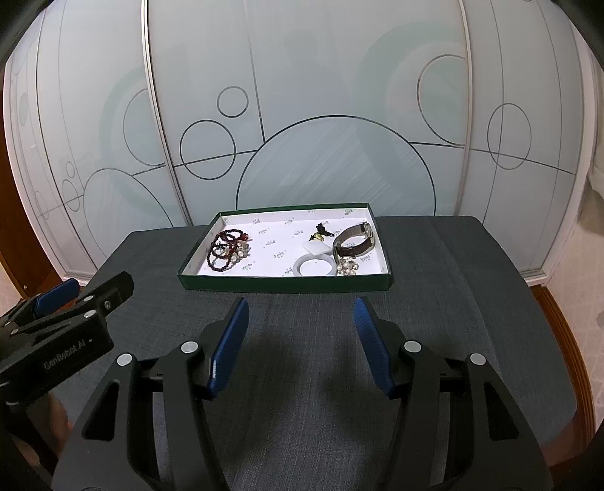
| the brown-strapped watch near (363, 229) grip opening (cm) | 7.5 |
